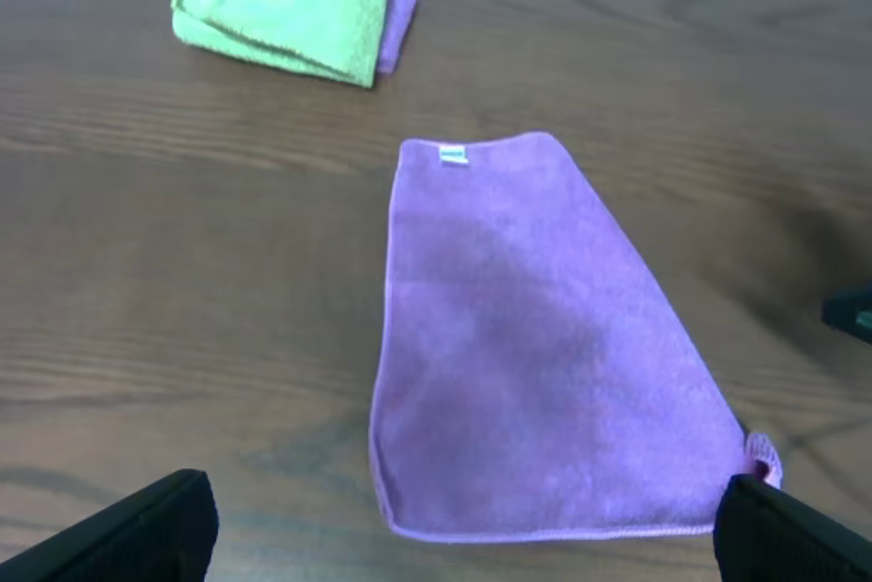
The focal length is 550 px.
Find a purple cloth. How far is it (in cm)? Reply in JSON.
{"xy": [555, 432], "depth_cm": 35.0}
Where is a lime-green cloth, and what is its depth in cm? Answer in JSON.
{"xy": [308, 36], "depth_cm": 42.3}
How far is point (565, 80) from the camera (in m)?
0.498
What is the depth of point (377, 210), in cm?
41.5
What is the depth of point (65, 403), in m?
0.331
